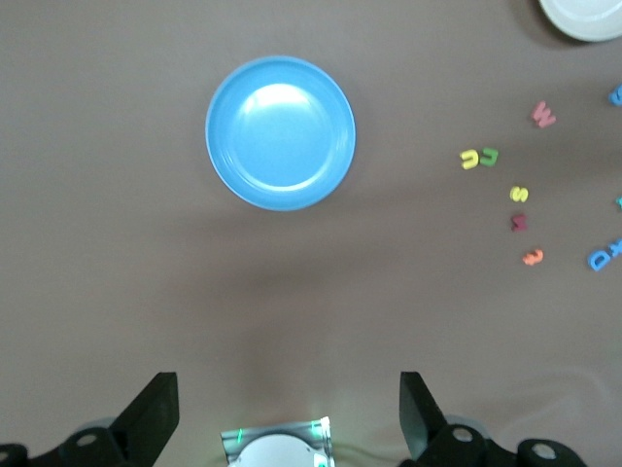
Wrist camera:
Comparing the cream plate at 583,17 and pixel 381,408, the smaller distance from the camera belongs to the cream plate at 583,17.
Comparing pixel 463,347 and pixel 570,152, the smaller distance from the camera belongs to pixel 570,152.
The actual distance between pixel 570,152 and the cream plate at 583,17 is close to 17.7 centimeters.
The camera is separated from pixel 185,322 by 59.5 centimeters.
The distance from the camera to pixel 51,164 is 50.7 centimeters.
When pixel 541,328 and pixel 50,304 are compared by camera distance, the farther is pixel 541,328.
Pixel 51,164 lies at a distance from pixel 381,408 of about 65.3 centimeters.
